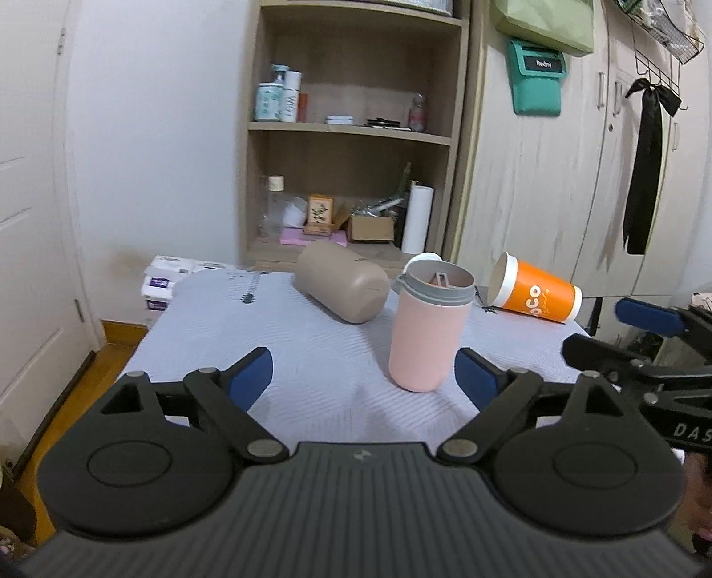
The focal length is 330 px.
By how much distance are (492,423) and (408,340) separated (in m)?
0.210

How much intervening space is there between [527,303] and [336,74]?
82.1 centimetres

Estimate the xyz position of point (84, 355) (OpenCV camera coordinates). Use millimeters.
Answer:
(-1222, 365, 1063)

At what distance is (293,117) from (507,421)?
30.42 inches

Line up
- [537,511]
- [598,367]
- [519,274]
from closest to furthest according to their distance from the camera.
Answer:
[537,511]
[598,367]
[519,274]

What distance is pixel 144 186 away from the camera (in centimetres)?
99.4

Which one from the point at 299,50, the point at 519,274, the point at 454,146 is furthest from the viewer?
the point at 299,50

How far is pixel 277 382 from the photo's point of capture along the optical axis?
28.7 cm

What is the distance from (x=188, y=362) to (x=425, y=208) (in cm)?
68.0

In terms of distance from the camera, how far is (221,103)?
0.917 metres

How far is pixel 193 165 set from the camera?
39.04 inches

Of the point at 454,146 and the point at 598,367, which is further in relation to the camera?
the point at 454,146

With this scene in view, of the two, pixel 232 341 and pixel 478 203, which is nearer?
pixel 232 341

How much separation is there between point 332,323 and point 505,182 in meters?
0.537

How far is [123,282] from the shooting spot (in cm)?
113.4

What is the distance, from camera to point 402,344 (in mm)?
283

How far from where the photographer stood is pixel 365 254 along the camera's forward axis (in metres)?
0.842

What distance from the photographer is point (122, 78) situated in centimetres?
80.7

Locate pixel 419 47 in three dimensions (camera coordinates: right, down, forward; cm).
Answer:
(17.9, -67.7, 81.7)

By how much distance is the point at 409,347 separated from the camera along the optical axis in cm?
27.6

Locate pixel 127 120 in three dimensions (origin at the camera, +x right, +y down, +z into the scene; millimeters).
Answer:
(-831, -549, 880)

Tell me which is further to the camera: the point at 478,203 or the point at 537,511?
the point at 478,203

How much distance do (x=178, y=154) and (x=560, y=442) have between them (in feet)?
3.986
